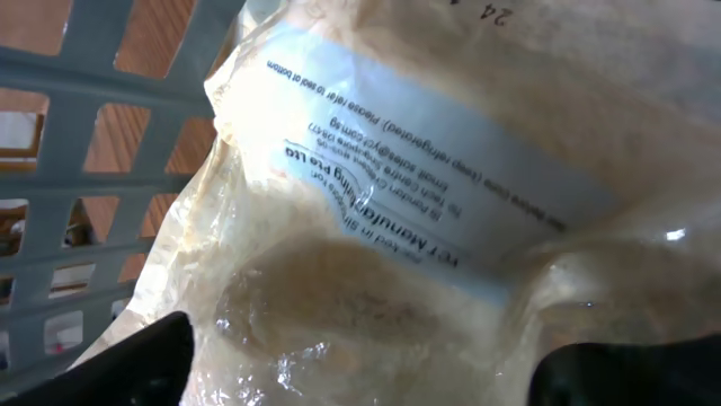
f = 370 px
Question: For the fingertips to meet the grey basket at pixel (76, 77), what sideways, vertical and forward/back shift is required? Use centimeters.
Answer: left by 7.1 centimetres; up by 6.1 centimetres; forward by 2.5 centimetres

